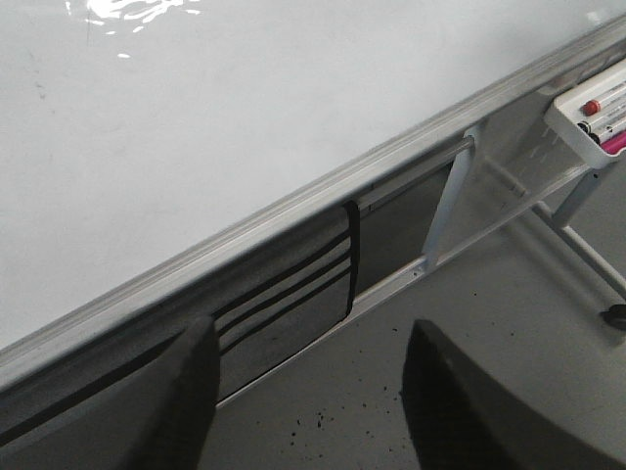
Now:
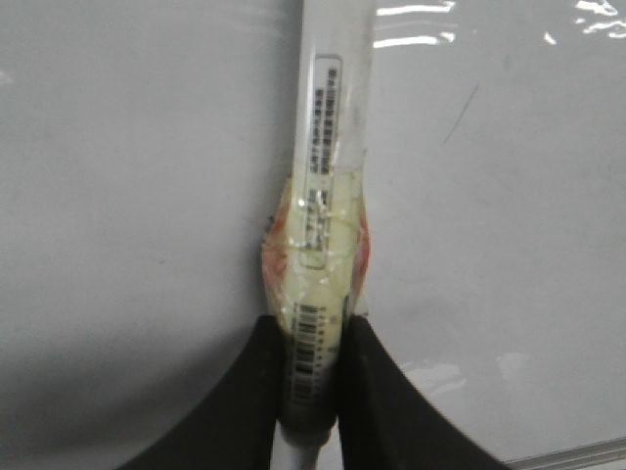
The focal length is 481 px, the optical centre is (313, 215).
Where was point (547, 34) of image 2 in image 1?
out of view
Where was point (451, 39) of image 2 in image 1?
out of view
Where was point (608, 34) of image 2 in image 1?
out of view
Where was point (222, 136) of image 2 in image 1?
out of view
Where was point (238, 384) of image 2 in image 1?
on the gripper
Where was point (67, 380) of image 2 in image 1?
out of view
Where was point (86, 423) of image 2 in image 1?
out of view
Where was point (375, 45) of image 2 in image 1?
out of view
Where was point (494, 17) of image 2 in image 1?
out of view
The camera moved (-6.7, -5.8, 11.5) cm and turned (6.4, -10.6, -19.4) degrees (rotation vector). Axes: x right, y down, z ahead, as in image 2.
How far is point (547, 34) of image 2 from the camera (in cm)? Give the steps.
Match in image 1: out of view, so can't triangulate
Depth ≈ 12.5 cm
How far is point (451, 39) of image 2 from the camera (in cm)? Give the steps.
Match in image 1: out of view, so can't triangulate
Depth ≈ 12.1 cm
